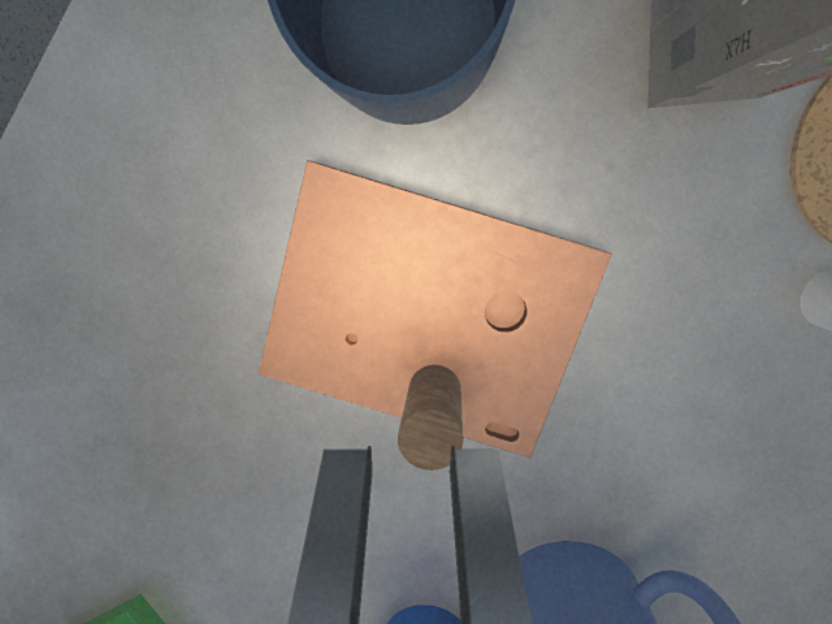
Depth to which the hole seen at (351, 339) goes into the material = 6 mm
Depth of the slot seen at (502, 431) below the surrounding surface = 6 mm
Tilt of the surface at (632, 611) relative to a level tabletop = 90°
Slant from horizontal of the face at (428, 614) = 82°
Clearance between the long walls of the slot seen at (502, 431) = 8 mm
